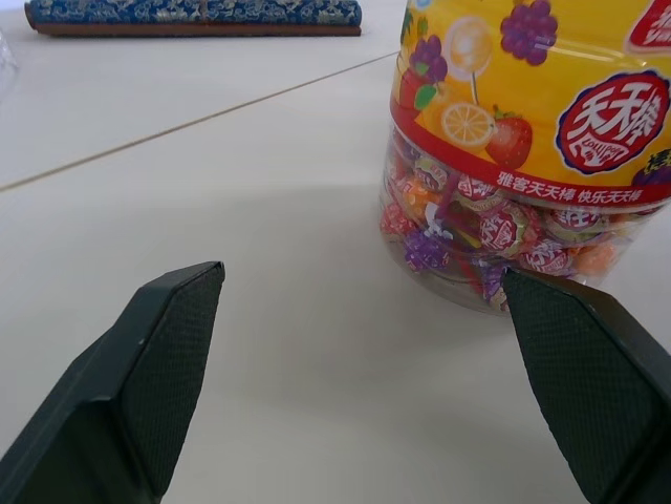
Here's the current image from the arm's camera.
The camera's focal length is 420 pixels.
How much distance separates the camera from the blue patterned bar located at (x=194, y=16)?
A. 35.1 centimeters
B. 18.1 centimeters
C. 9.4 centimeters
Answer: A. 35.1 centimeters
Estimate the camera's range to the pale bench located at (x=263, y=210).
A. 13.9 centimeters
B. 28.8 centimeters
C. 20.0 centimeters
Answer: C. 20.0 centimeters
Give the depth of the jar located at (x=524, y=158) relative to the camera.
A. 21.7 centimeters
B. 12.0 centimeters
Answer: B. 12.0 centimeters
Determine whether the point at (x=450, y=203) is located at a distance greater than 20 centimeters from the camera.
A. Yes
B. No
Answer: B. No
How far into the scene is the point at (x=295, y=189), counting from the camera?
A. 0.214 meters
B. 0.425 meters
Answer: A. 0.214 meters
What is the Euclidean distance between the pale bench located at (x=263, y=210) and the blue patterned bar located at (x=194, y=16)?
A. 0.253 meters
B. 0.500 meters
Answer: A. 0.253 meters
